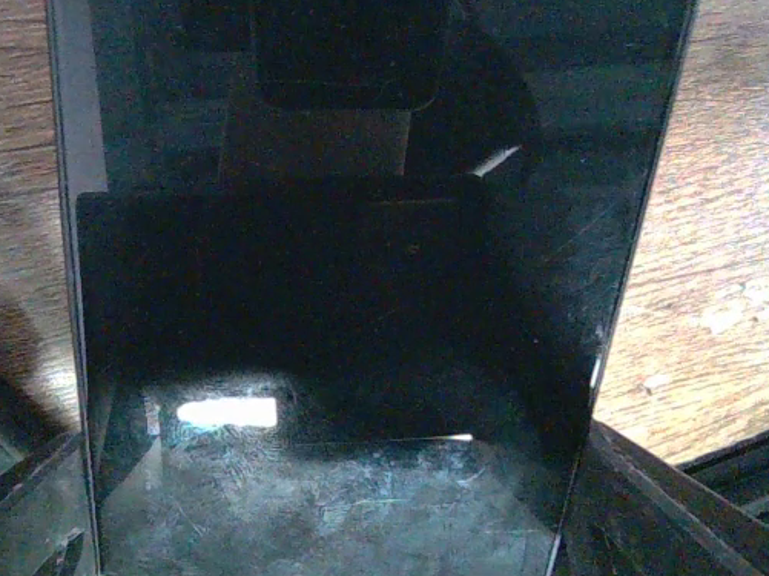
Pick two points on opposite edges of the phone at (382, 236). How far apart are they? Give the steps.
Physical size ≈ 7.0 cm
Opposite edges: (65, 236), (634, 236)
Apparent size = 634 - 65 = 569 px
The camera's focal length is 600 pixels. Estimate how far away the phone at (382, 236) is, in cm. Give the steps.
Distance = focal length · physical size / apparent size = 600 · 7.0 / 569 = 7.4 cm
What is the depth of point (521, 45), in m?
0.067
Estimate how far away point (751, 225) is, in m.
0.153
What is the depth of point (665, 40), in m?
0.067
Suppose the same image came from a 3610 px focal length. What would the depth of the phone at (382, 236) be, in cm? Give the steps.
Distance = focal length · physical size / apparent size = 3610 · 7.0 / 569 = 44.4 cm
